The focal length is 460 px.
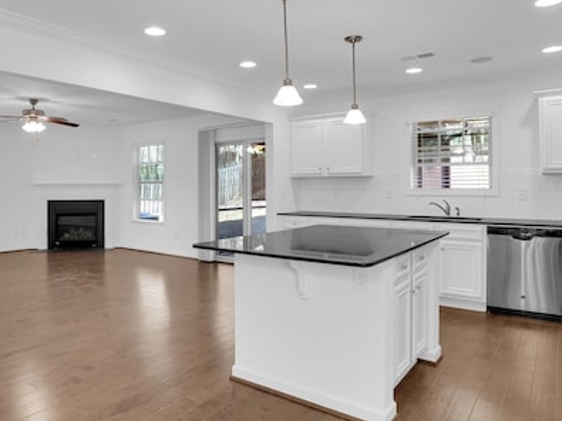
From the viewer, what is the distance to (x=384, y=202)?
20.5ft

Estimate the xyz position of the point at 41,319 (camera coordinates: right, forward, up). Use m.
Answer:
(-2.37, 4.40, -1.07)

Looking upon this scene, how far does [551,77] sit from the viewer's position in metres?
5.19

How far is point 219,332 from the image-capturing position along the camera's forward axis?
4.14 meters

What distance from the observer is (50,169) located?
8.78 m

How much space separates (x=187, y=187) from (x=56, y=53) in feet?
15.0

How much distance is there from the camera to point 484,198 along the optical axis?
5636mm

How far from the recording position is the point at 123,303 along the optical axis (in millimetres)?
5027

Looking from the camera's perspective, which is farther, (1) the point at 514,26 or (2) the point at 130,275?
(2) the point at 130,275

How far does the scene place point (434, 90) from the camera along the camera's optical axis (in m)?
5.85

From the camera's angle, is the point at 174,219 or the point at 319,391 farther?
the point at 174,219

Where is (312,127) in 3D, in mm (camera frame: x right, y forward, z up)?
(428, 6479, 1187)

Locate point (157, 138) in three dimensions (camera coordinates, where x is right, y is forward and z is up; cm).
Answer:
(-240, 856, 139)

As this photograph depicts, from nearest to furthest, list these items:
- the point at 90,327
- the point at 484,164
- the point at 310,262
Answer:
the point at 310,262
the point at 90,327
the point at 484,164

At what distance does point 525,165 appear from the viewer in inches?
211

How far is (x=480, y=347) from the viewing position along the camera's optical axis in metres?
3.97

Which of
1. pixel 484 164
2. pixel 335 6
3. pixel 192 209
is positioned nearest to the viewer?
pixel 335 6

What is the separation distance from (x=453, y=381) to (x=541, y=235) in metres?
2.21

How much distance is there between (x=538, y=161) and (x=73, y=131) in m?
7.96

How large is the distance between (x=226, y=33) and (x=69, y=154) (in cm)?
642

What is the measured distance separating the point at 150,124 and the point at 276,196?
11.6 feet

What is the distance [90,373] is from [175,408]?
840mm

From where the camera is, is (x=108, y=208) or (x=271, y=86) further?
(x=108, y=208)
